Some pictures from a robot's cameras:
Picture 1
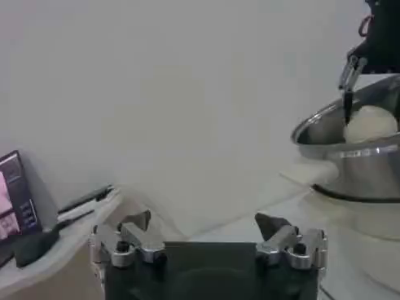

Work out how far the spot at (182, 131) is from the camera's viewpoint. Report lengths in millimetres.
727mm
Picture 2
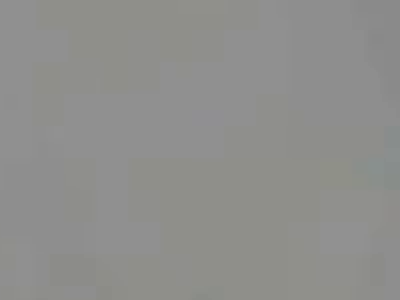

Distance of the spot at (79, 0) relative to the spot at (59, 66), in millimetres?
70mm
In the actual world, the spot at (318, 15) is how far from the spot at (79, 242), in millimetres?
339mm
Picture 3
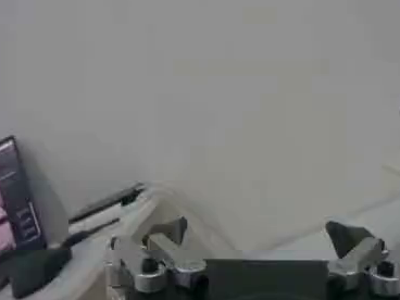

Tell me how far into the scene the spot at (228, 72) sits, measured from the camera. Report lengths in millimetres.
684mm
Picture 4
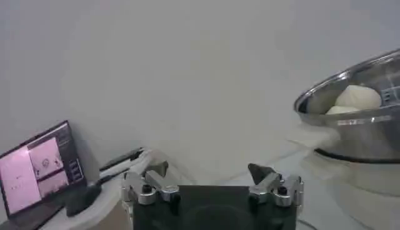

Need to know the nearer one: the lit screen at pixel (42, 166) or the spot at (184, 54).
the spot at (184, 54)
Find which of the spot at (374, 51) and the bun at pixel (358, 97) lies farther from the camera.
the spot at (374, 51)
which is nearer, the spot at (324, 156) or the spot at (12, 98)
the spot at (324, 156)
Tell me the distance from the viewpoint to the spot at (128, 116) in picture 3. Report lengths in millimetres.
765mm
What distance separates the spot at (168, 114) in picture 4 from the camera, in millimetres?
726mm
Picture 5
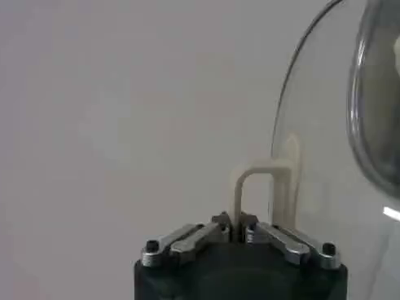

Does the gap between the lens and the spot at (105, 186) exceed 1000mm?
no
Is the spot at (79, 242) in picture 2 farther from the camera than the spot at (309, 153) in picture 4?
yes
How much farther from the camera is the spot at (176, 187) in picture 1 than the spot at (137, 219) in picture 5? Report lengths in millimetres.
152mm
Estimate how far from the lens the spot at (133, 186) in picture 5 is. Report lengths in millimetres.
599mm
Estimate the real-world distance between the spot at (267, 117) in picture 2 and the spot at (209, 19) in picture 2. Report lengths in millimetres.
113mm
